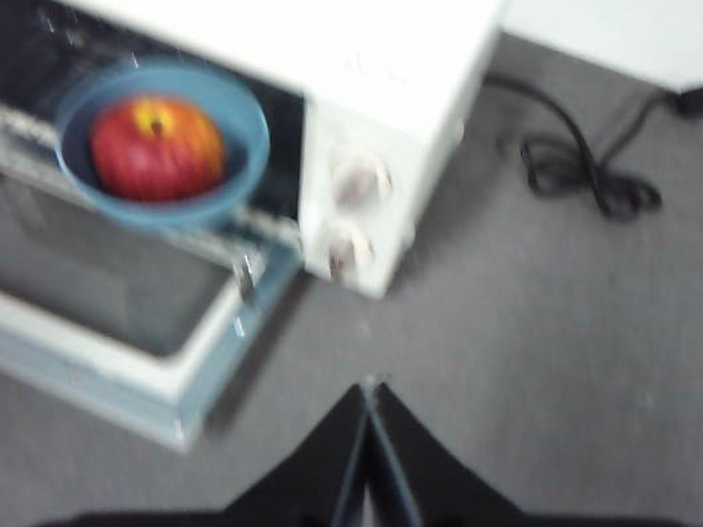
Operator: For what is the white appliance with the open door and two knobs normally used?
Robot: Baking, toasting or heating food
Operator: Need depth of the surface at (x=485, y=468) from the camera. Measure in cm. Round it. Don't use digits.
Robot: forty-two centimetres
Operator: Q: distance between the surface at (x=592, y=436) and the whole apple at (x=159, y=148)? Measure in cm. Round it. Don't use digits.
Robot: thirty-six centimetres
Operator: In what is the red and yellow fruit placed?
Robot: The red and yellow fruit is in a blue bowl.
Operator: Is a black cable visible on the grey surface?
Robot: Yes, a black cable is visible on the grey surface.
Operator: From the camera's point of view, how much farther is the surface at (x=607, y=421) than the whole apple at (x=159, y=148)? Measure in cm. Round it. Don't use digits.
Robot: eleven centimetres
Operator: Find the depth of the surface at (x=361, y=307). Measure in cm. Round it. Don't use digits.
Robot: forty-seven centimetres
